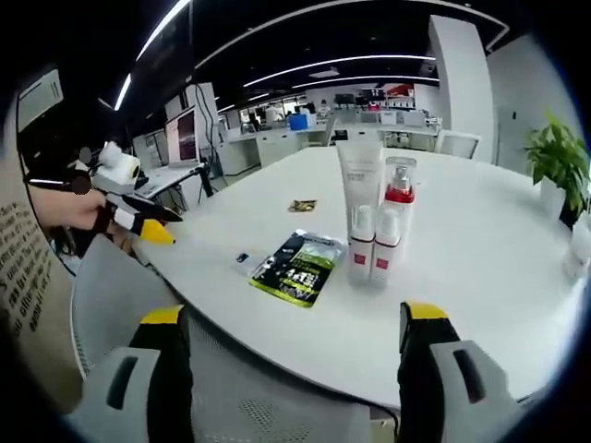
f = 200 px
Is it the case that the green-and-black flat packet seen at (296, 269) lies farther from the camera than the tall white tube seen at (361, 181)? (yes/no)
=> yes
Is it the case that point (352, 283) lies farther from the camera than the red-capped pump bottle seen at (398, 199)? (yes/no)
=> yes
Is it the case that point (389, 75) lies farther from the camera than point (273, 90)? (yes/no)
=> no
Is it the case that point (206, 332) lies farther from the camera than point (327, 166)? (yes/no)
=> no
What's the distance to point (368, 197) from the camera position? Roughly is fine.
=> 24cm
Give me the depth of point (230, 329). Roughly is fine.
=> 23cm
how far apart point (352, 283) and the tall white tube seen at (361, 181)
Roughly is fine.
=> 15cm
